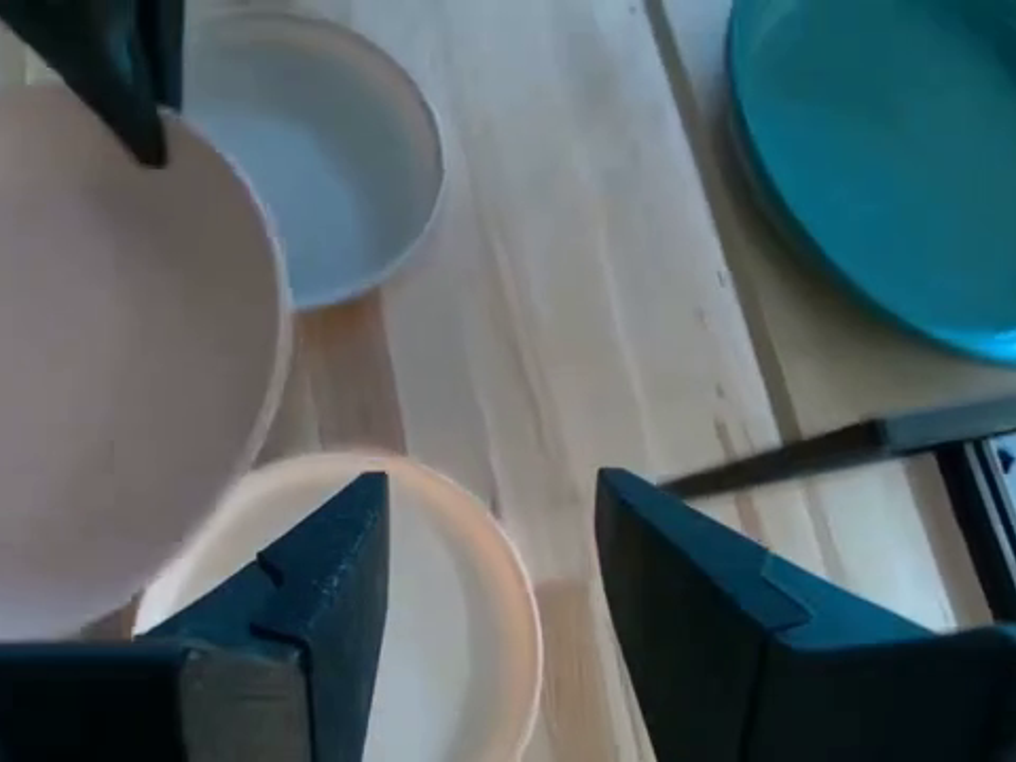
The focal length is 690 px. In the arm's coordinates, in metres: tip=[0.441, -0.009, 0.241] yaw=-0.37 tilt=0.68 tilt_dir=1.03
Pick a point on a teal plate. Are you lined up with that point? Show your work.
Teal plate: at (915, 102)
Going straight down, the gripper lands at: (383, 571)
Error right in the picture ≈ 0.205 m
Error up in the picture ≈ 0.182 m
Picture right, in the arm's axes = (cos(yaw), sin(yaw)) = (cos(-0.37), sin(-0.37)) = (0.932, -0.362)
Picture up, in the arm's axes = (-sin(yaw), cos(yaw)) = (0.362, 0.932)
Move = error right · picture right + error up · picture up = 0.205 · (0.932, -0.362) + 0.182 · (0.362, 0.932) = (0.257, 0.095) m
Goal = tip + move = (0.441, -0.009) + (0.257, 0.095) = (0.698, 0.086) m
Length of the move = √(0.257² + 0.095²) = 0.274 m
Lined up (within 0.02 m)? 0.274 ≥ 0.02, so no
